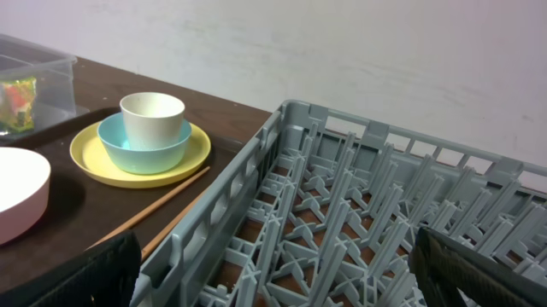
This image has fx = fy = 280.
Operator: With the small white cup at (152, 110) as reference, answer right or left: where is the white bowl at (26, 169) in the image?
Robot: left
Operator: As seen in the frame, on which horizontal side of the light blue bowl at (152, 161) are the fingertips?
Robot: right
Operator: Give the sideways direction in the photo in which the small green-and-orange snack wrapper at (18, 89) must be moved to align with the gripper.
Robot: right
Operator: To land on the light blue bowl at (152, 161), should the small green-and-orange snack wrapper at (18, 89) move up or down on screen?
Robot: down
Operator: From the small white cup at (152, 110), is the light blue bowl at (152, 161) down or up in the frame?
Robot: down
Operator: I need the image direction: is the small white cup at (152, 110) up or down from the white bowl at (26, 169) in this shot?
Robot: up
